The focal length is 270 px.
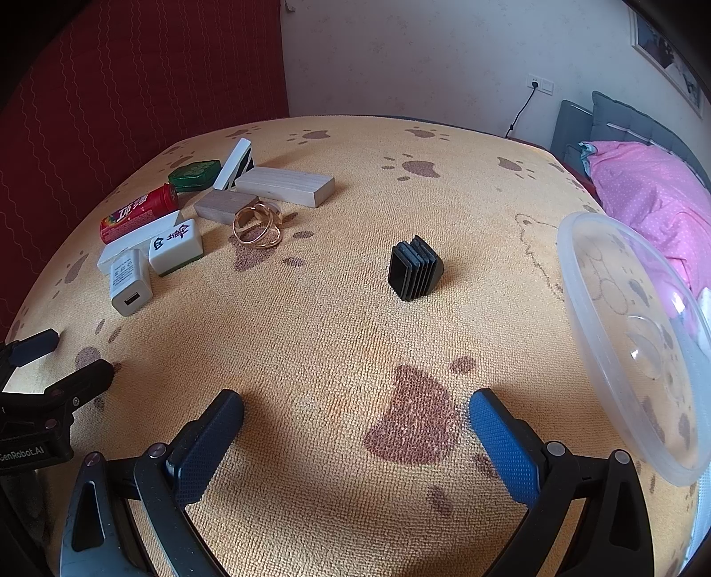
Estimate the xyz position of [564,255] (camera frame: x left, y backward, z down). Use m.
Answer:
(-0.119, -0.122, -0.033)

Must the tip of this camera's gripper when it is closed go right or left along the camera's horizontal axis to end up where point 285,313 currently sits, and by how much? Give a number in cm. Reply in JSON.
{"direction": "left", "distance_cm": 3.8}

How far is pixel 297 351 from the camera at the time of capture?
0.411ft

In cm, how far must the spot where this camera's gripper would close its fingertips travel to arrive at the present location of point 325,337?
3.0

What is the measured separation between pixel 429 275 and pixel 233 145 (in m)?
0.363

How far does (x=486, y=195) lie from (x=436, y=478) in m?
0.229

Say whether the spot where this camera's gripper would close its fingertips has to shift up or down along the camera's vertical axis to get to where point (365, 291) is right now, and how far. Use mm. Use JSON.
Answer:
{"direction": "up", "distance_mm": 48}

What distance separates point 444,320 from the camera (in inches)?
5.31

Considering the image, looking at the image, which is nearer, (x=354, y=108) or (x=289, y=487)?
(x=289, y=487)

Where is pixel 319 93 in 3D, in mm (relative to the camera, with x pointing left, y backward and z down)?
(205, -1115, -1181)

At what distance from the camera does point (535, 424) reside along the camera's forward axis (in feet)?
0.328

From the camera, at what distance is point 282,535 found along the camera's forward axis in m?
0.077

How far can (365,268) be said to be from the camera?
0.513ft

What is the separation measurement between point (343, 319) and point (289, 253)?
0.203 ft

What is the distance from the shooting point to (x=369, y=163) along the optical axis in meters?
0.245

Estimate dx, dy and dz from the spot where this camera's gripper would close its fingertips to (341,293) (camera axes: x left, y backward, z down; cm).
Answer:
(0.9, -1.7, -4.7)

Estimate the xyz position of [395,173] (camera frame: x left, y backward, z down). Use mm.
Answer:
(-36, -230, -130)

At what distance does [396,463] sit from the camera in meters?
0.095

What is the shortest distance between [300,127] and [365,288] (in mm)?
341

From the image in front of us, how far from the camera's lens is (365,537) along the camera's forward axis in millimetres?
78

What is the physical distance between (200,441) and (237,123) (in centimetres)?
103.1

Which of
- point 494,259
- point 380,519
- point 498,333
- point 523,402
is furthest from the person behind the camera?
point 494,259

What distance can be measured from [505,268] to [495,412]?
10.9 centimetres

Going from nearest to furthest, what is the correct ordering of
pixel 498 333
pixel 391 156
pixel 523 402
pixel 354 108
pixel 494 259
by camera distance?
pixel 523 402, pixel 498 333, pixel 494 259, pixel 391 156, pixel 354 108

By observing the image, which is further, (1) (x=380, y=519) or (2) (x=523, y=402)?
(2) (x=523, y=402)

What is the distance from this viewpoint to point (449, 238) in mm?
174
